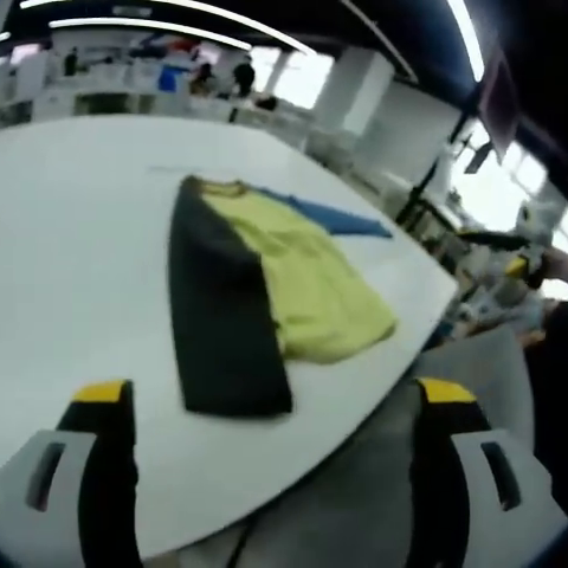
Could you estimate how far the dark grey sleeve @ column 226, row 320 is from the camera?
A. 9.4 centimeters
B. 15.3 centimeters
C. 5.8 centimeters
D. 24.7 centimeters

D

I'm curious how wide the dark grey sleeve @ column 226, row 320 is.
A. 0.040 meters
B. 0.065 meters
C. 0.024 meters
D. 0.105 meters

D

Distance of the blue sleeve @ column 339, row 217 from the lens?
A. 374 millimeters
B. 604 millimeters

B

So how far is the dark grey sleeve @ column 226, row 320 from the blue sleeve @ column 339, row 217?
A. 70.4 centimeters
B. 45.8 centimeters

B

